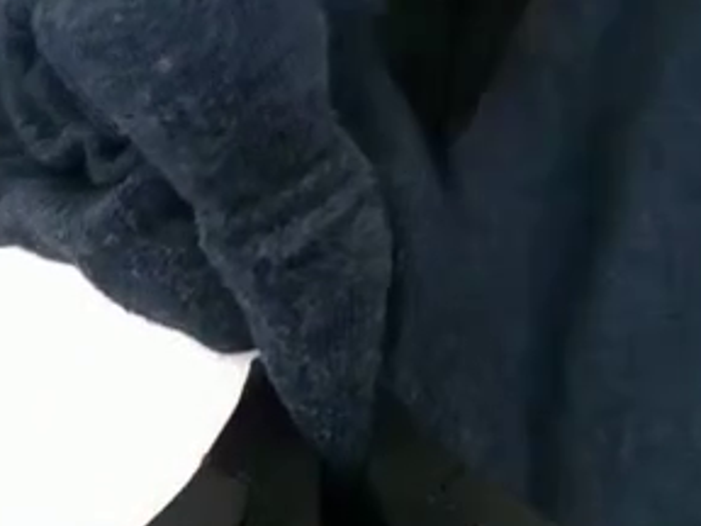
Say the depth of pixel (198, 424). In cm, please.
20.0
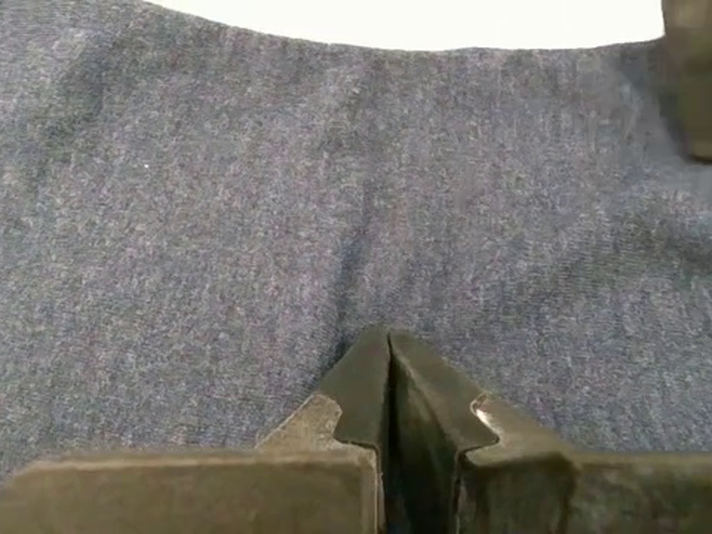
Say the depth of pixel (36, 331). In cm, please.
12.1
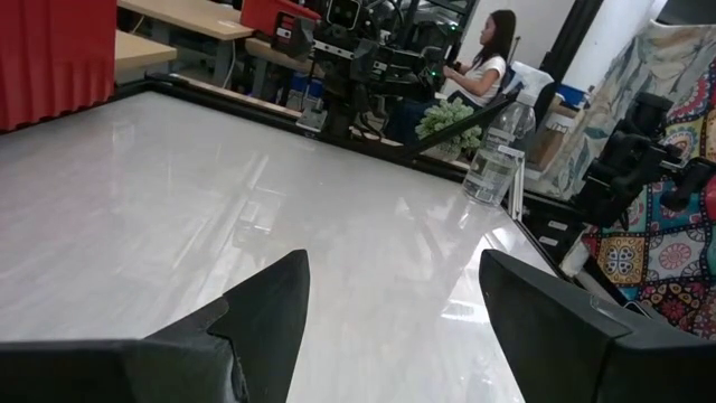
Say the depth of pixel (382, 281). In cm, please.
40.1
